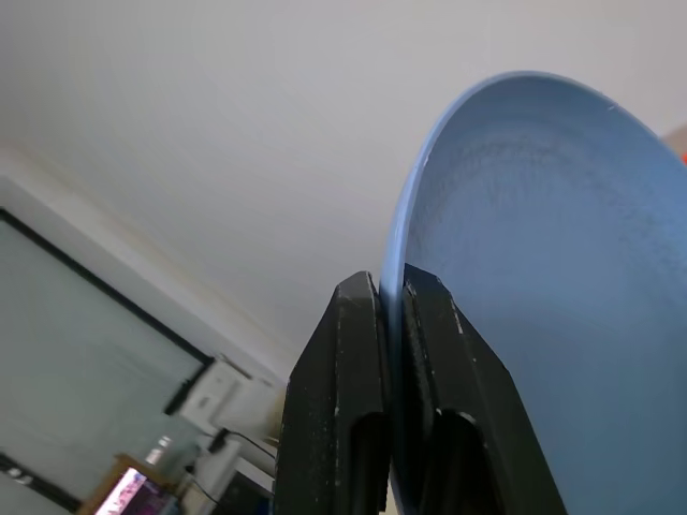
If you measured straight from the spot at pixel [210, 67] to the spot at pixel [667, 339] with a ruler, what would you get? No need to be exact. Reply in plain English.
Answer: It comes to 829mm.
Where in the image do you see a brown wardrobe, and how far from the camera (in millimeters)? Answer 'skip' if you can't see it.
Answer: skip
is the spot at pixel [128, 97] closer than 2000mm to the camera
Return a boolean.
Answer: True
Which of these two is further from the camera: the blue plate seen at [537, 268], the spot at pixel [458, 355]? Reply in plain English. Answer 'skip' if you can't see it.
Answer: The blue plate seen at [537, 268], by depth.
